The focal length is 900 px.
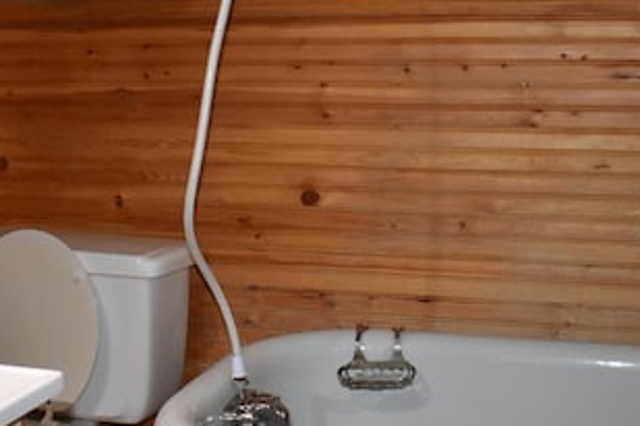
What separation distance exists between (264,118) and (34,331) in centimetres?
78

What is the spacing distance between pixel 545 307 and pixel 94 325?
110cm

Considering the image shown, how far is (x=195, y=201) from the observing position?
2355mm

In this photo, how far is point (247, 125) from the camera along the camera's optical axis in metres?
2.33

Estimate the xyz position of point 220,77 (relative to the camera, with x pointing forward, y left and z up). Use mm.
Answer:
(2328, 257, 351)

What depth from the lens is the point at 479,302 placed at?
225 cm

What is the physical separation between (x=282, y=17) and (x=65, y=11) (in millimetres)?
615

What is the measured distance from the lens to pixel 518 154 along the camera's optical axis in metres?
2.17

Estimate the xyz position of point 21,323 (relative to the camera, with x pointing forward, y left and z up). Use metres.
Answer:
(2.23, 0.73, -0.27)

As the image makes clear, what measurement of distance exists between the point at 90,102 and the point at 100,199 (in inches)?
10.5

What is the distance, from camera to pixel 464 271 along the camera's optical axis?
2244mm

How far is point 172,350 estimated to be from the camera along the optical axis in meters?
2.28

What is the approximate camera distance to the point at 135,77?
7.86 feet

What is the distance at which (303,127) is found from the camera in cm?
229

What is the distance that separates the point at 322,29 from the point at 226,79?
282 mm

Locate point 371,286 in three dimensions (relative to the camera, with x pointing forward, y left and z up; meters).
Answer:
(2.30, -0.13, -0.19)

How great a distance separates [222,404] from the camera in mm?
1915

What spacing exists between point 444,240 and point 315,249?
0.33 metres
